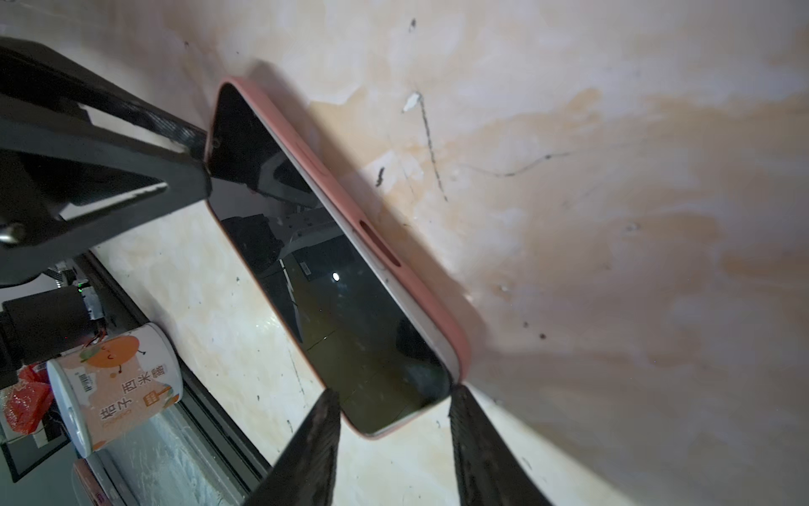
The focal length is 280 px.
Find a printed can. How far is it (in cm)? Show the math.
Location: (118, 385)
Edges: (101, 342), (135, 426)
Size in the image = sqrt((135 - 101)^2 + (426 - 342)^2) = 91 px
Actual size: about 6.8 cm
Depth = focal length * actual size / size in the image = 280 * 6.8 / 91 = 20.9 cm
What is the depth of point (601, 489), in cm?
8.6
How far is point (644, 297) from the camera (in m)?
0.072
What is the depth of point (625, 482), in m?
0.083
